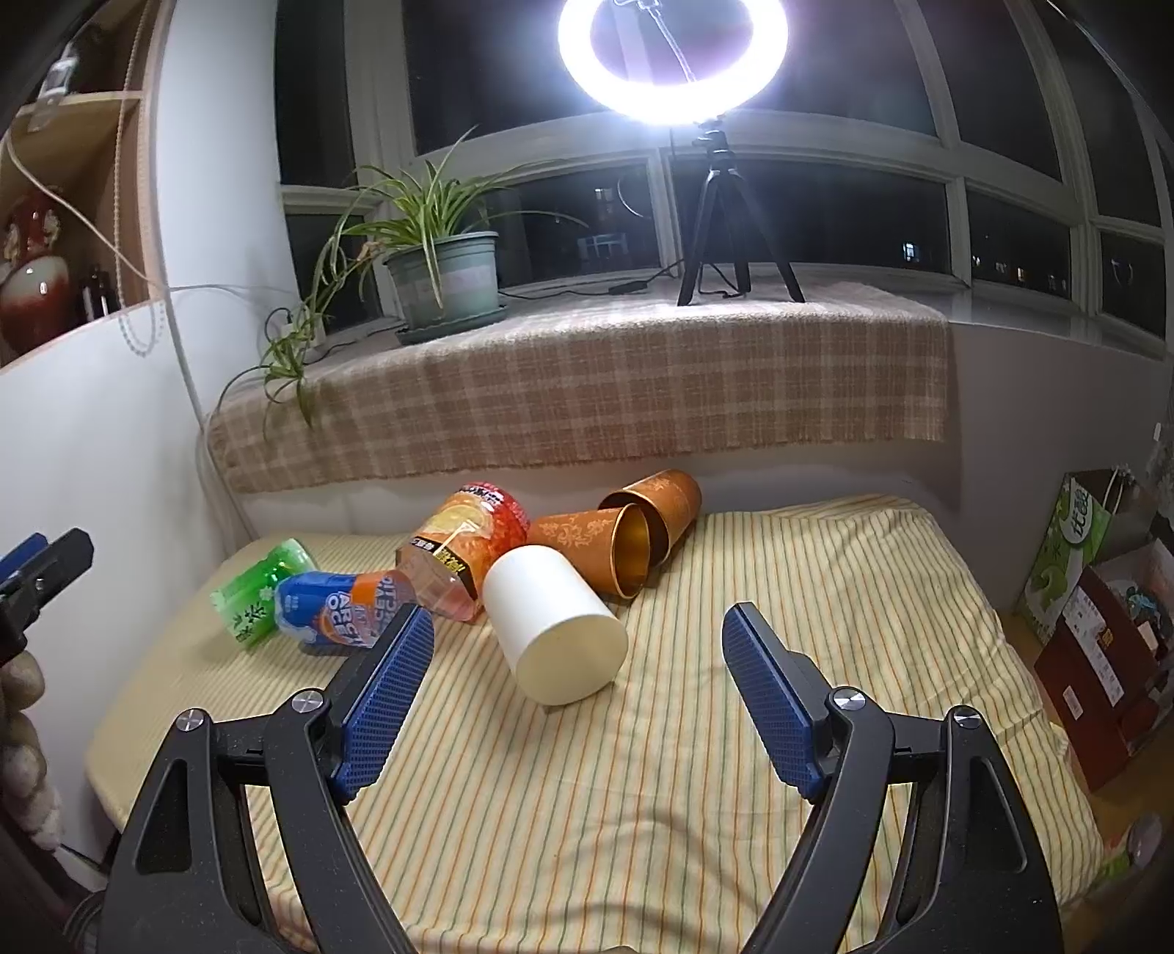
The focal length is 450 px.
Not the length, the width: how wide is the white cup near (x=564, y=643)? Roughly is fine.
approx. 7cm
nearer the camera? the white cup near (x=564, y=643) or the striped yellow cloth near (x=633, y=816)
the striped yellow cloth
